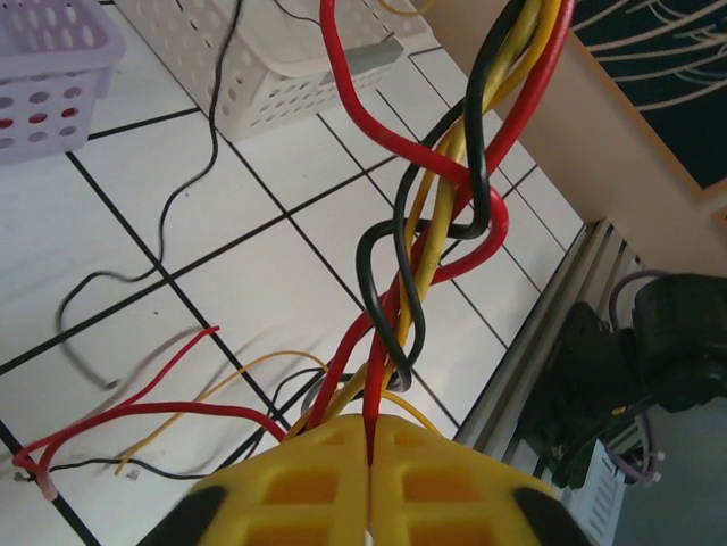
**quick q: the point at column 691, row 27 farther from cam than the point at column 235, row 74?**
yes

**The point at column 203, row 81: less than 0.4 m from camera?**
yes

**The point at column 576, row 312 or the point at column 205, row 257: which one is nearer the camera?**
the point at column 205, row 257

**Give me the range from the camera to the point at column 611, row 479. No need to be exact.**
0.39 m

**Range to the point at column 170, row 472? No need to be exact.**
0.22 m

